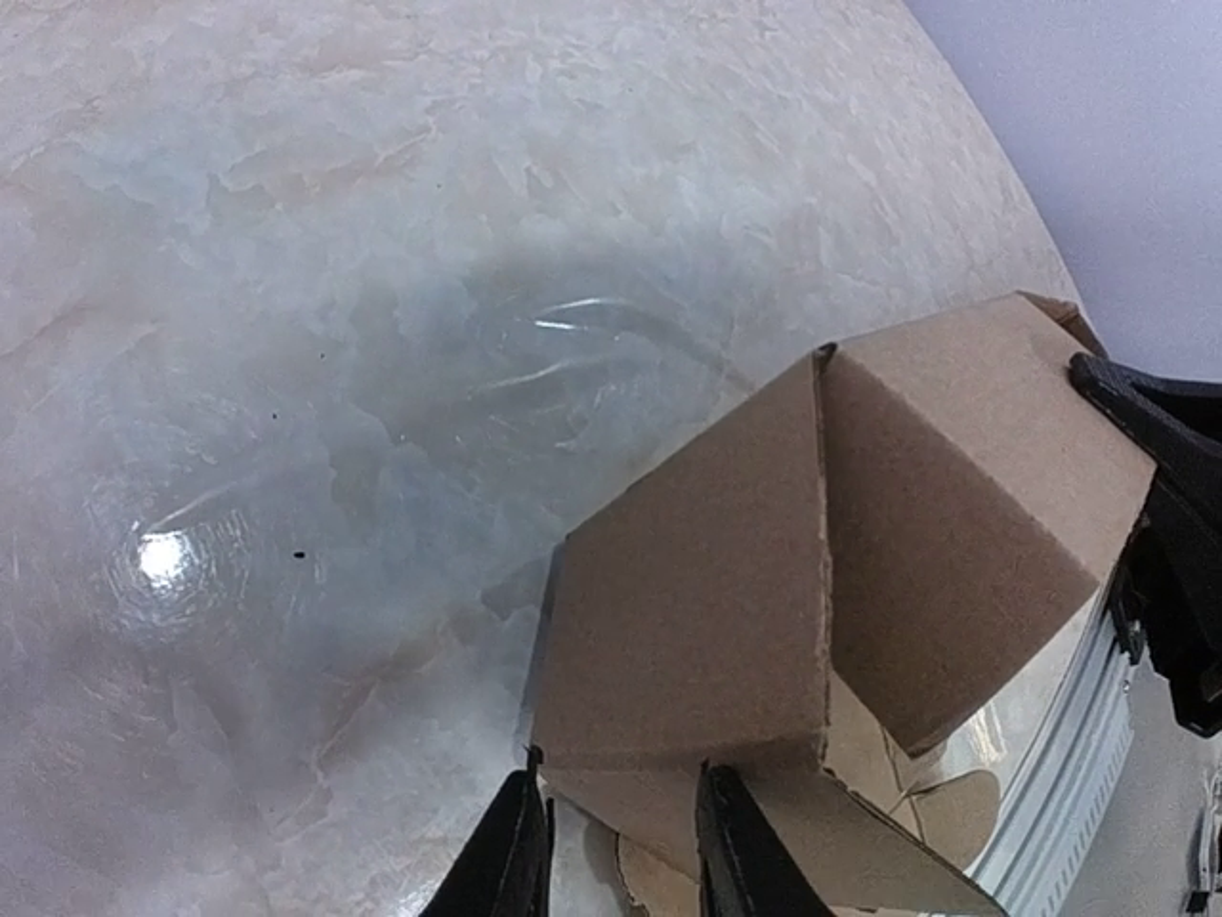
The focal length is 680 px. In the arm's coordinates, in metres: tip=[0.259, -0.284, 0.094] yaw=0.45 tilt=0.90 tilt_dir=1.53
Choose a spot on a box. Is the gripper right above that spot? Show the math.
Box: pixel (690, 650)
Going straight down, the gripper lands at: (454, 739)
Gap right in the image ≈ 0.018 m
Gap up in the image ≈ 0.022 m
Image right, in the arm's axes = (cos(yaw), sin(yaw)) = (cos(0.45), sin(0.45)) = (0.900, 0.435)
Image up, in the arm's axes = (-sin(yaw), cos(yaw)) = (-0.435, 0.900)
Move = gap right × image right + gap up × image up = 0.018 × (0.900, 0.435) + 0.022 × (-0.435, 0.900) = (0.007, 0.028) m
Goal = tip + move = (0.259, -0.284) + (0.007, 0.028) = (0.266, -0.256) m
Length of the move = √(0.007² + 0.028²) = 0.029 m
Lined up (within 0.02 m)? 0.029 ≥ 0.02, so no
